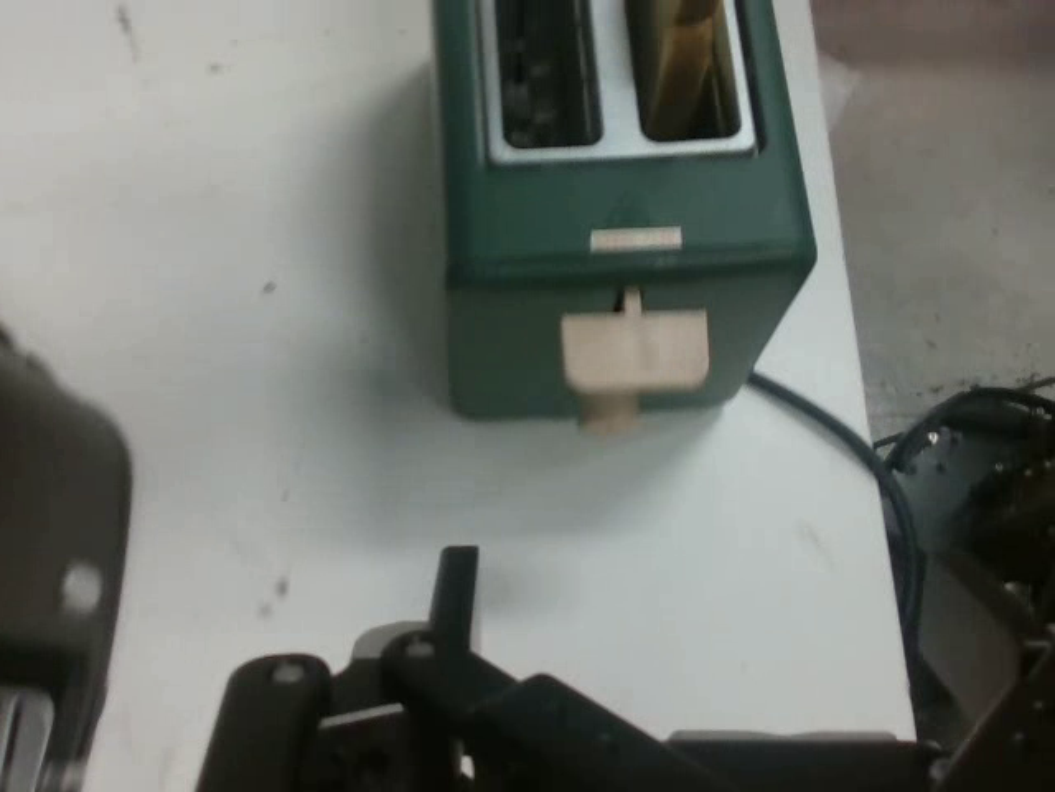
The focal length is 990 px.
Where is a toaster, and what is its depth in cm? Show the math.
Pixel: (625, 233)
Endpoints: (446, 217), (806, 200)
Size in pixels = √((806 - 446)² + (217 - 200)²) = 360 px
Physical size ≈ 12.8 cm
Distance = focal length × physical size / size in pixels = 990 × 12.8 / 360 = 35.2 cm
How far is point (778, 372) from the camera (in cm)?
50.5
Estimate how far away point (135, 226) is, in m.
0.520
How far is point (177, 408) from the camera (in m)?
0.487
